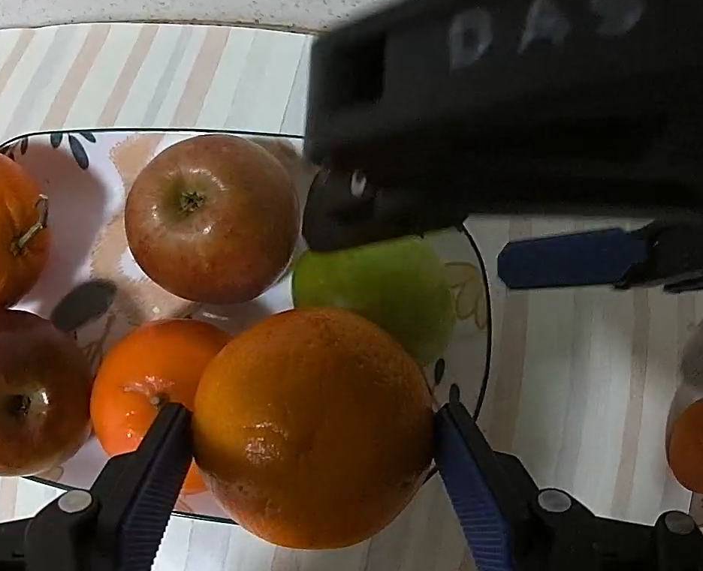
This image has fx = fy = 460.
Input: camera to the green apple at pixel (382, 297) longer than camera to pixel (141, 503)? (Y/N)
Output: Y
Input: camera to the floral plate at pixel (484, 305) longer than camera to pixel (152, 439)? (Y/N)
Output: Y
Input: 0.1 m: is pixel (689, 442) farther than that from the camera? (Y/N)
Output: Y
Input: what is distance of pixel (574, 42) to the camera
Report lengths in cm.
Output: 3.7 cm
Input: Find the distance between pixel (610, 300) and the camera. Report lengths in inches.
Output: 8.4 in
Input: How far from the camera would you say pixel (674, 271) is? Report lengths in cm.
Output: 10.4 cm
